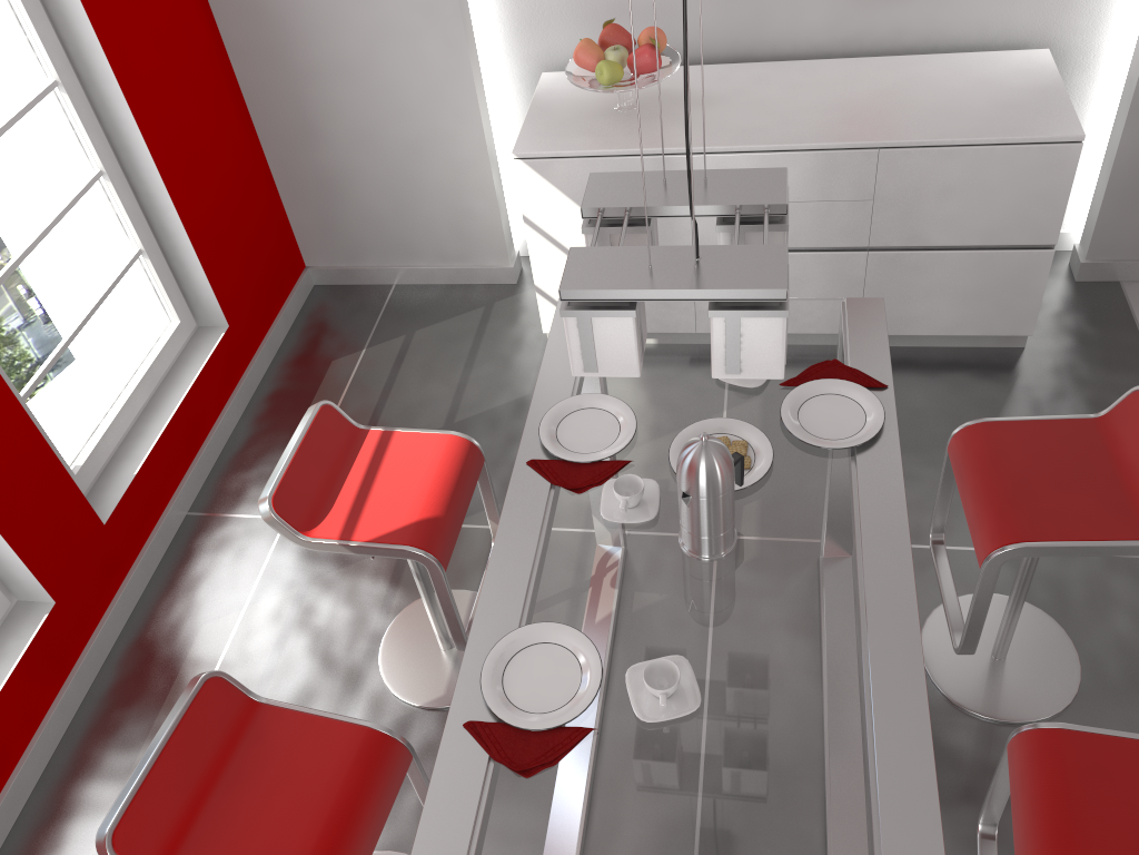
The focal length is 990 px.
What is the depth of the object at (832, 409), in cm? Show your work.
Edge pixels: (780, 412), (884, 412)
Physical span ~ 22.2 cm
Span in pixels = 884 - 780 = 104 px
Distance from the camera = focal length * physical span / span in pixels = 990 * 22.2 / 104 = 211.3 cm
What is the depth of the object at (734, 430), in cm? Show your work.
Edge pixels: (669, 453), (773, 453)
Physical span ~ 21.7 cm
Span in pixels = 773 - 669 = 104 px
Distance from the camera = focal length * physical span / span in pixels = 990 * 21.7 / 104 = 206.6 cm
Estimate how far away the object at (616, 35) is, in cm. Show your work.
Edge pixels: (597, 41), (632, 41)
Physical span ~ 12.1 cm
Span in pixels = 632 - 597 = 35 px
Distance from the camera = focal length * physical span / span in pixels = 990 * 12.1 / 35 = 342.3 cm
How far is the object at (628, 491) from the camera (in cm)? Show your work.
Edge pixels: (628, 473), (628, 508)
Physical span ~ 7.0 cm
Span in pixels = 508 - 473 = 35 px
Distance from the camera = focal length * physical span / span in pixels = 990 * 7.0 / 35 = 198.0 cm
